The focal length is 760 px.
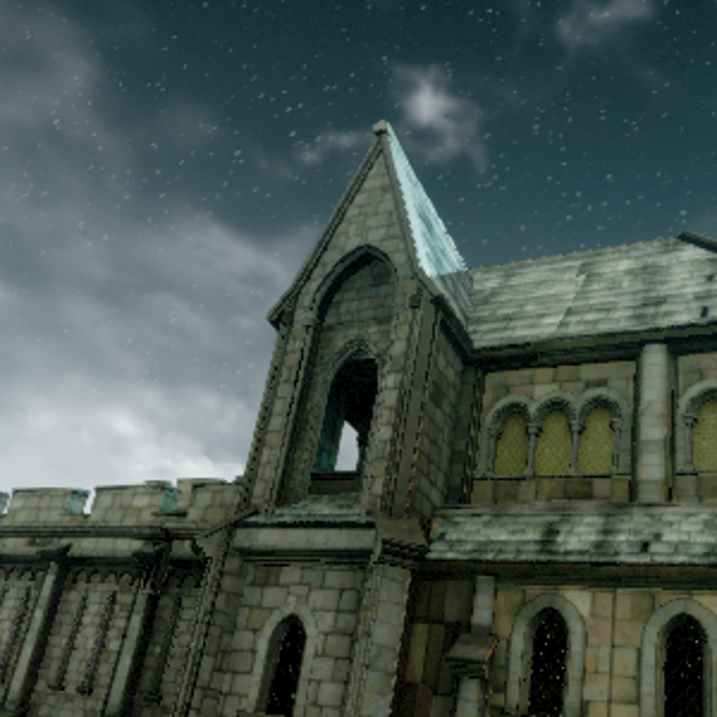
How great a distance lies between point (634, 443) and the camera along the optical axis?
15.3 meters

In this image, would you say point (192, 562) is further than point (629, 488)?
Yes

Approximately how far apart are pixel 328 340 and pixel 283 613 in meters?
6.52

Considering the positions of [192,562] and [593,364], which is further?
[192,562]

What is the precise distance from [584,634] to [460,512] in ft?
13.4

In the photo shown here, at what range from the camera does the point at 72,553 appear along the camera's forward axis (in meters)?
20.9

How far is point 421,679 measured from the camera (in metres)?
13.4

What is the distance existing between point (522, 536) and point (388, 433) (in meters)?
3.38

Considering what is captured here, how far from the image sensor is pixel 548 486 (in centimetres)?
1578

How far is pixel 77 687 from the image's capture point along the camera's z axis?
18684 mm

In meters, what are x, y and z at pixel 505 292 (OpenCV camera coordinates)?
(4.23, -1.77, 22.02)

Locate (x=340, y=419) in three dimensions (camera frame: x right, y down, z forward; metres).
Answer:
(-0.42, 1.64, 19.81)

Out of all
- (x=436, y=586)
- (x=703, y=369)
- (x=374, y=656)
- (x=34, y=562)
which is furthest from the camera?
(x=34, y=562)

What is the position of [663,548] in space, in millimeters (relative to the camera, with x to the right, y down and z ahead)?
(5376, 3333, 12725)

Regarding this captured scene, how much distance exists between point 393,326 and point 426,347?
3.26 feet

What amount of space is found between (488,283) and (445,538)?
34.3ft

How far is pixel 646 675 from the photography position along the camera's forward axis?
458 inches

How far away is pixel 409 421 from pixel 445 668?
16.1ft

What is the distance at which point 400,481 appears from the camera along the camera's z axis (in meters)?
14.8

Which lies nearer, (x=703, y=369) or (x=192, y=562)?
(x=703, y=369)

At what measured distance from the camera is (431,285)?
16706mm

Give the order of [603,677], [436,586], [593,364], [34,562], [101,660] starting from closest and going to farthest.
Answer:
1. [603,677]
2. [436,586]
3. [593,364]
4. [101,660]
5. [34,562]

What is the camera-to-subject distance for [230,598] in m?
15.1
